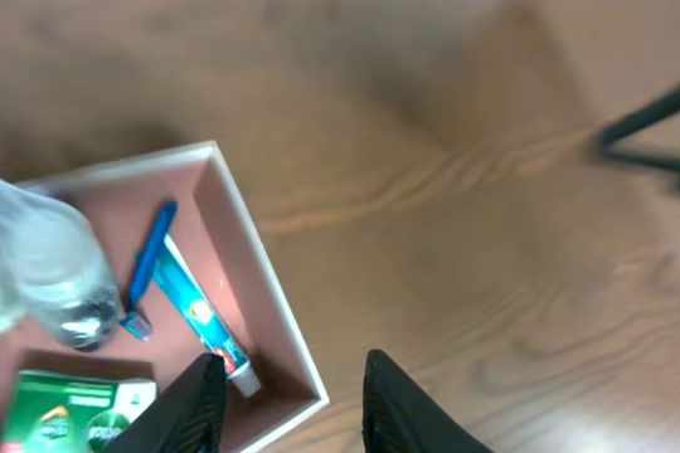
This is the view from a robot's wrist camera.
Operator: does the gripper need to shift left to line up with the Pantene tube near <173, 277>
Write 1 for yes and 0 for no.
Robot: 1
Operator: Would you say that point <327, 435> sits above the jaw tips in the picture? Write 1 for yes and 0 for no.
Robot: 0
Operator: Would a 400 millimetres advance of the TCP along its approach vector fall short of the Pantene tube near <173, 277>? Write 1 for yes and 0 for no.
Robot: 0
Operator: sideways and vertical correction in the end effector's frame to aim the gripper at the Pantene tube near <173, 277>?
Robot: 87 millimetres to the left / 104 millimetres down
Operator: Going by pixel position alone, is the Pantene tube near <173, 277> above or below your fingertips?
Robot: above
